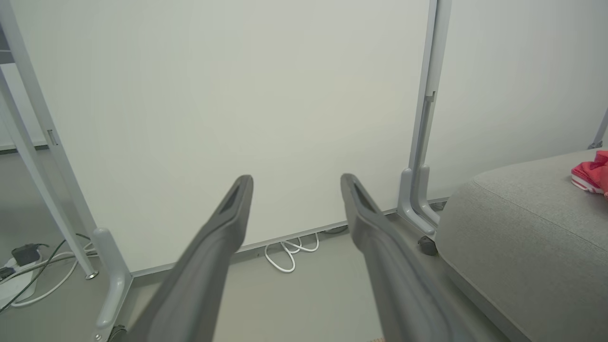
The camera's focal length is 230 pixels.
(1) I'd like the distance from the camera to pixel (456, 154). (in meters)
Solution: about 0.866 m
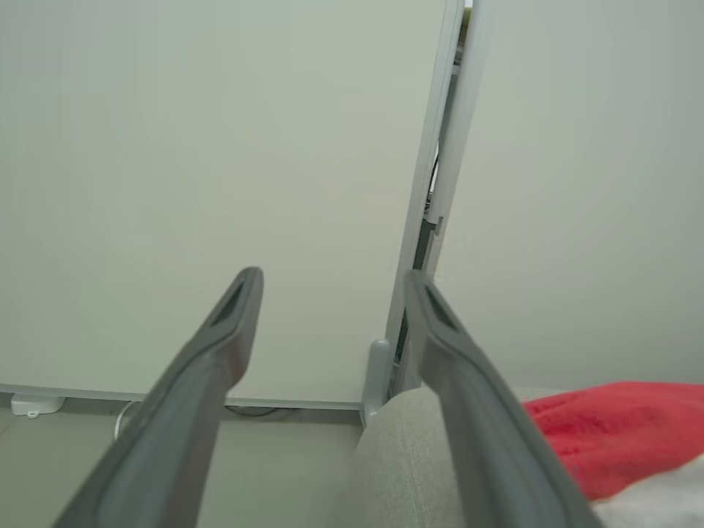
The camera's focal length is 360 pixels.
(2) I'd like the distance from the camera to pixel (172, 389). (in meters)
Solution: about 0.066 m
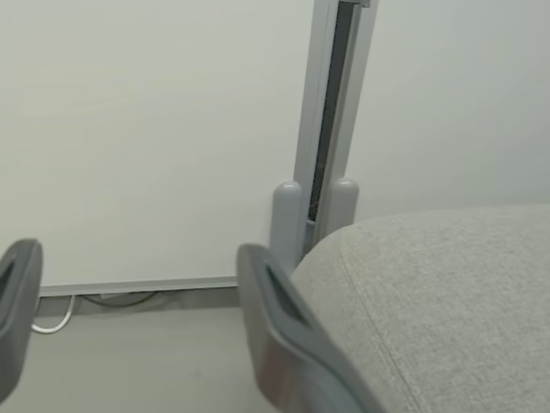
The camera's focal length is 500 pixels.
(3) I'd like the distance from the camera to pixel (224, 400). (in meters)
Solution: about 0.660 m
